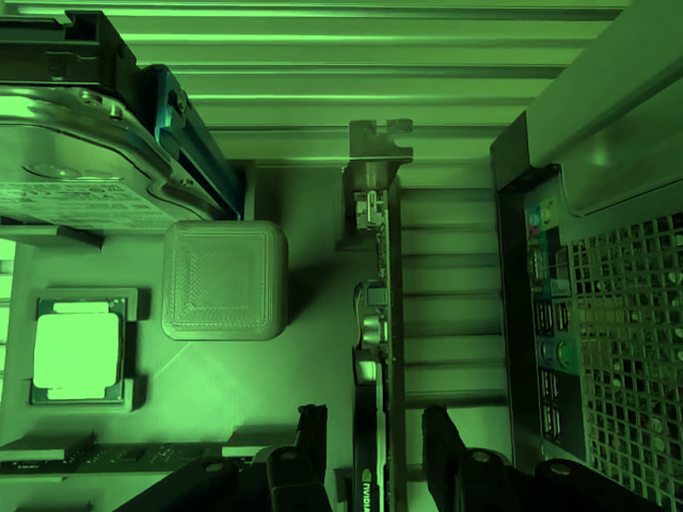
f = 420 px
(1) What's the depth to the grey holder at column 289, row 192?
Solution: ~24.5 cm
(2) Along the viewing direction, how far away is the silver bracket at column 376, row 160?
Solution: ~12.5 cm
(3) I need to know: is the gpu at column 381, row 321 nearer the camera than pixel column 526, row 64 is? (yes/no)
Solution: yes
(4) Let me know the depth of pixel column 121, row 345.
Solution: ~22.0 cm
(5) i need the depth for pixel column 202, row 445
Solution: ~22.4 cm
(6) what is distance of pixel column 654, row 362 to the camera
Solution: ~14.5 cm
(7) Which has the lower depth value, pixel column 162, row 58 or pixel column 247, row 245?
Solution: pixel column 247, row 245
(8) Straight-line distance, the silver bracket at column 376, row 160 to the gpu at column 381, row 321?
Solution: ~6.5 cm
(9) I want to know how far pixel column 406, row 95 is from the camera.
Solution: ~26.1 cm
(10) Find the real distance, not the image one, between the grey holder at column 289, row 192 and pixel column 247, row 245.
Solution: ~15.2 cm
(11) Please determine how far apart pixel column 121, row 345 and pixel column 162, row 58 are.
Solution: ~17.6 cm
